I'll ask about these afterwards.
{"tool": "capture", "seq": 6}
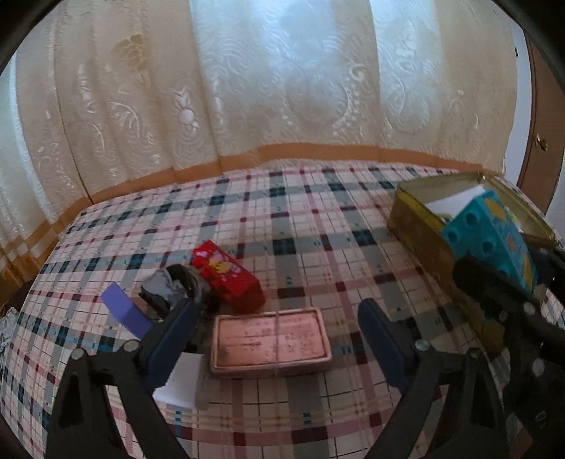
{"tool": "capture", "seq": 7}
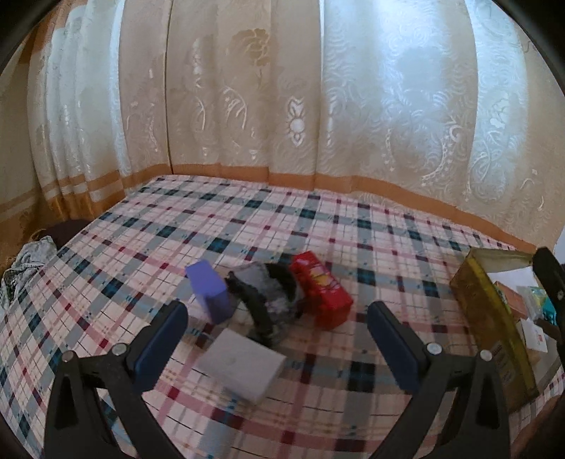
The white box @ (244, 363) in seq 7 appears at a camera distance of 11.9 centimetres.
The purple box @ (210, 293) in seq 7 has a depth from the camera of 14.4 centimetres.
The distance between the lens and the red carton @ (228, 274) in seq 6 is 14.6 centimetres.
